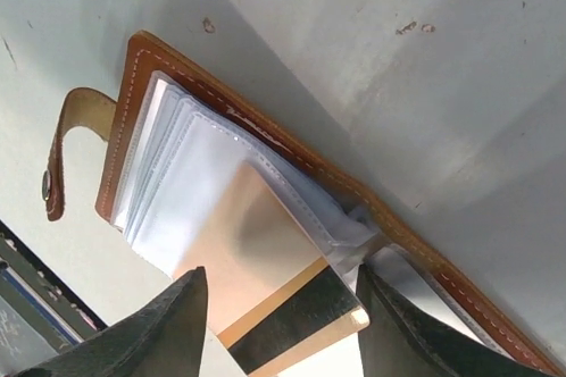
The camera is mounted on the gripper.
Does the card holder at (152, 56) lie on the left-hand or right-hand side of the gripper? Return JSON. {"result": "left"}
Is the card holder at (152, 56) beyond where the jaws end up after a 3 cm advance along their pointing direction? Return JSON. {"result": true}
